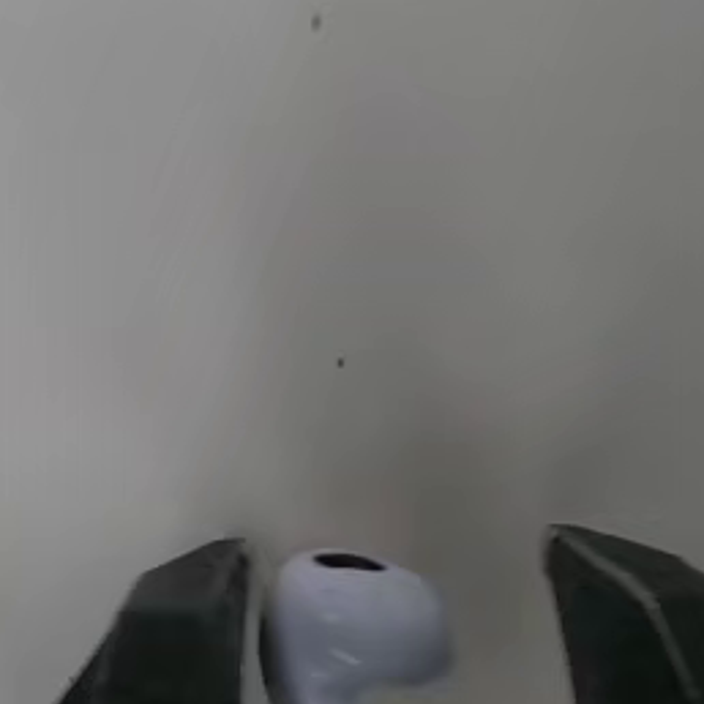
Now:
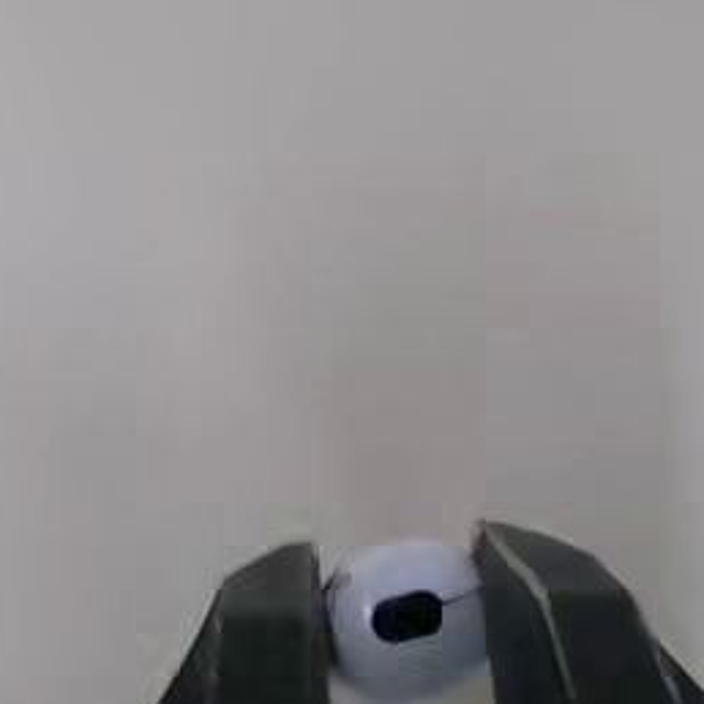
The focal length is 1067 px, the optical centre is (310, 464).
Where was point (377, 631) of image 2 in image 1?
moved
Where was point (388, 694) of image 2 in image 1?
moved
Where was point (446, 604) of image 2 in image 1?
moved
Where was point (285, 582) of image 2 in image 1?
on the gripper
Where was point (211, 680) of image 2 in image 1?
on the gripper
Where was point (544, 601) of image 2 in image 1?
on the gripper
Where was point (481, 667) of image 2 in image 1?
on the gripper
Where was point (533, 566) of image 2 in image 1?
on the gripper
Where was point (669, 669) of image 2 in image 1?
on the gripper
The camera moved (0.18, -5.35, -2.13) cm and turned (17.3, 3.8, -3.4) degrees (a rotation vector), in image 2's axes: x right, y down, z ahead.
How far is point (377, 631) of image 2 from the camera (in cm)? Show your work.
Match in image 1: it moved, so can't triangulate
Estimated depth ≈ 9.4 cm
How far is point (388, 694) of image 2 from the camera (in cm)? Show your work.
Match in image 1: it moved, so can't triangulate
Estimated depth ≈ 9.7 cm
